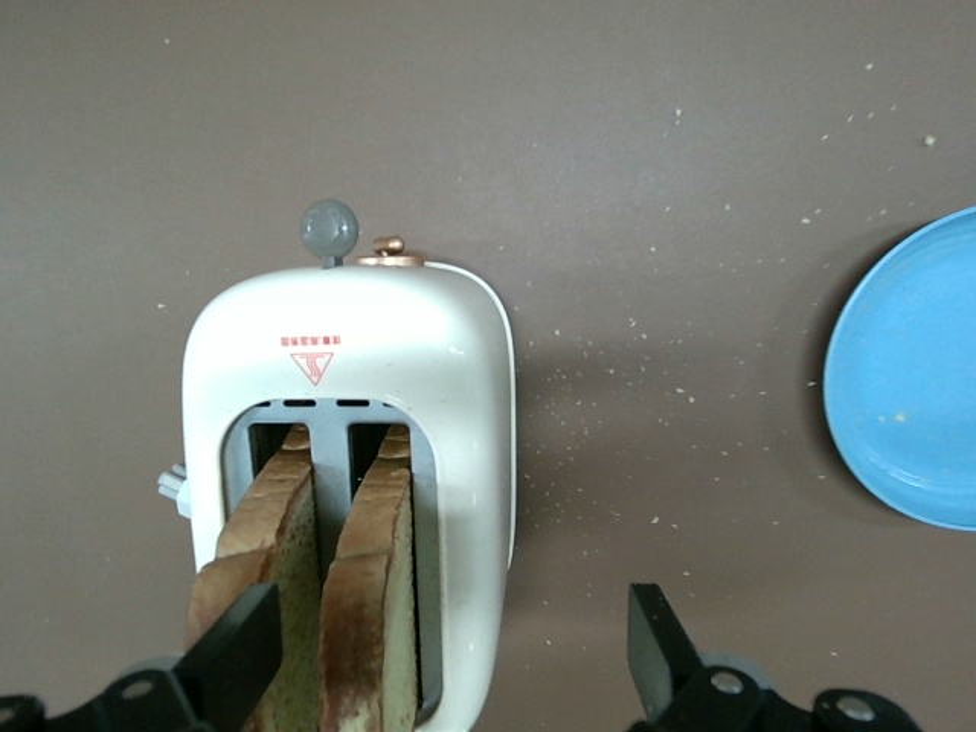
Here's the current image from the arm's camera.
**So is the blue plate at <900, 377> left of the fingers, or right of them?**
right

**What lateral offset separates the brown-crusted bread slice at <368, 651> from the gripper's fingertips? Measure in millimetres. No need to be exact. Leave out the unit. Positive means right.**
-26

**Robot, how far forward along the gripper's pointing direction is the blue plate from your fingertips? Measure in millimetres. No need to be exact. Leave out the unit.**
206

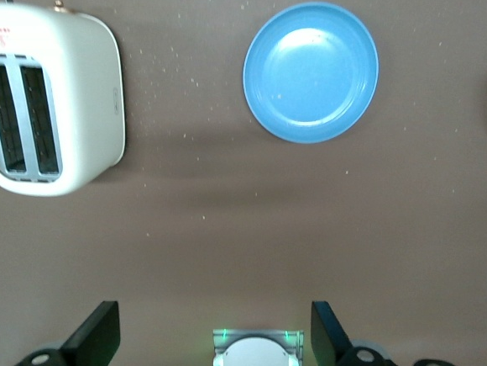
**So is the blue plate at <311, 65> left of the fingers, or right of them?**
right

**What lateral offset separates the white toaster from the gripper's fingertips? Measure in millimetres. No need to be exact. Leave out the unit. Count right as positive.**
-221

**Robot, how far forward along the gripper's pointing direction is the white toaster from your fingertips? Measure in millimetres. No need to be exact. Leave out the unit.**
237

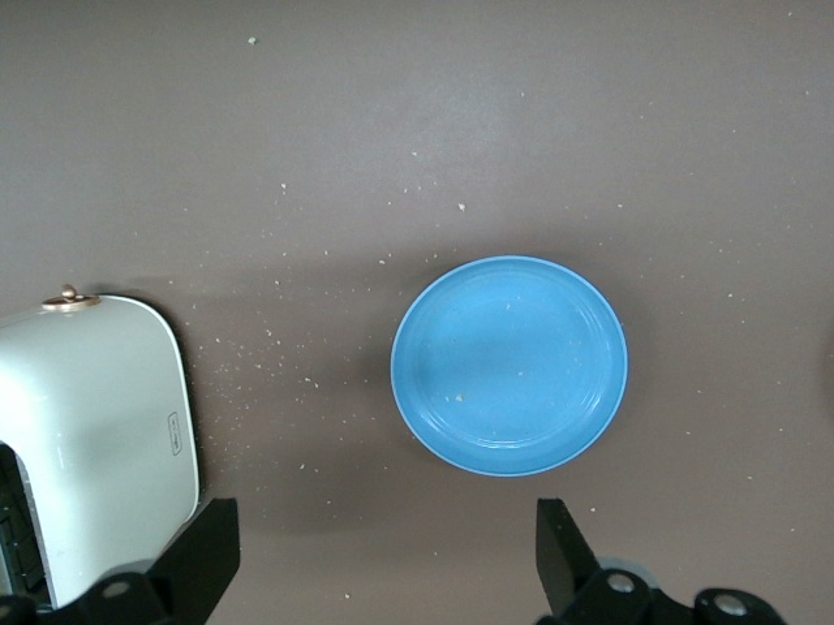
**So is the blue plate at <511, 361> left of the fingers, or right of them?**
right

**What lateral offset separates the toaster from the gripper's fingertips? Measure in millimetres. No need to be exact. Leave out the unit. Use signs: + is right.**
-207

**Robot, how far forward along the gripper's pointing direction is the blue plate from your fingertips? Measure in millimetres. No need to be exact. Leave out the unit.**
279

